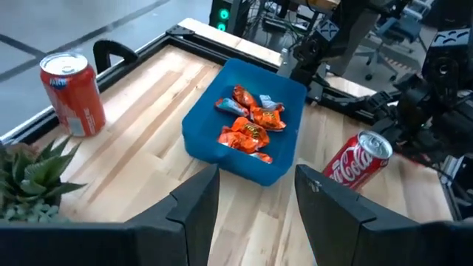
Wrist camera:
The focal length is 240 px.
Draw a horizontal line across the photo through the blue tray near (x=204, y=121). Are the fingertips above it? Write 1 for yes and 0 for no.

0

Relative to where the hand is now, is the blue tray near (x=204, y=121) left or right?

Left

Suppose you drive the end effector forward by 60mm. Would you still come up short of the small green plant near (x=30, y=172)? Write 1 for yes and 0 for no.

1

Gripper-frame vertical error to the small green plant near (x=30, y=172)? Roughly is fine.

Down by 61mm

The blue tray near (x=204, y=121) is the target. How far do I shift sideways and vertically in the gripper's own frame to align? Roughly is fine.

Left by 79mm, down by 83mm

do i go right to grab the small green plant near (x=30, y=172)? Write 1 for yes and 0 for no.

0

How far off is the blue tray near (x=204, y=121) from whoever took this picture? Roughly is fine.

480mm

